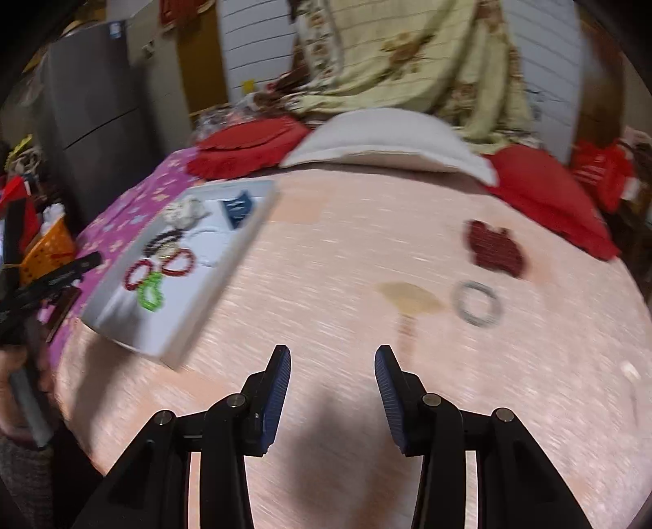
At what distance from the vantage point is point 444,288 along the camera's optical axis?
261 mm

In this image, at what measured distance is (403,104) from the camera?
64.5cm

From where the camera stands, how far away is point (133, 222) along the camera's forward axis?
0.45 meters

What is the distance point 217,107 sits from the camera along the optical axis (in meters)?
0.84

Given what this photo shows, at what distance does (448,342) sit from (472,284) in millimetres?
92

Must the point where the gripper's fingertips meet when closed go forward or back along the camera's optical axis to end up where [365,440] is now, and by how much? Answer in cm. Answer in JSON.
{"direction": "forward", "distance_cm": 3.8}

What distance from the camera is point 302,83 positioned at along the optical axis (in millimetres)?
799

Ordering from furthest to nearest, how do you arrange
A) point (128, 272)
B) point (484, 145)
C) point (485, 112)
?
point (484, 145), point (485, 112), point (128, 272)

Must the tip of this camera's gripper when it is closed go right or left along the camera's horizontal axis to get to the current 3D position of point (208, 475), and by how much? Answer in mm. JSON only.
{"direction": "left", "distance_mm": 31}

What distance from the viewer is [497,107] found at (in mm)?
596

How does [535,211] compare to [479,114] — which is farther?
[479,114]

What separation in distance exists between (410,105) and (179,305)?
885mm

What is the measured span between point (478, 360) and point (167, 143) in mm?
2003

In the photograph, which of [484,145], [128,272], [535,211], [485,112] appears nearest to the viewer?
[128,272]

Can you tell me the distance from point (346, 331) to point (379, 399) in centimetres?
7.3

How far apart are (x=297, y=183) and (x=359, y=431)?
0.42 m

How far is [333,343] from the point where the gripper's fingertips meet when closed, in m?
0.10

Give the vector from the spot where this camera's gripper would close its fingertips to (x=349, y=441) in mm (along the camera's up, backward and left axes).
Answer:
(-81, -38, -15)

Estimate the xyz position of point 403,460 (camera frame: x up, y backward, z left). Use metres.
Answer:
(-0.130, -0.152, -0.057)

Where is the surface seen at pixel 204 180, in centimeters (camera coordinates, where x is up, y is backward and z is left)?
(27.0, -52.9, 30.7)

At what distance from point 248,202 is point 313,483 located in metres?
0.36

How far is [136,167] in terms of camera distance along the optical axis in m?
1.08

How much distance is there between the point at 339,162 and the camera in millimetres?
478

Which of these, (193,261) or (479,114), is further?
(479,114)

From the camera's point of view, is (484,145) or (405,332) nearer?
(405,332)

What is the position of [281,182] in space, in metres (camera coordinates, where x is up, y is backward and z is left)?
(0.207, -0.454, 0.091)

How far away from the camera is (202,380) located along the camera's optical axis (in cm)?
20.4
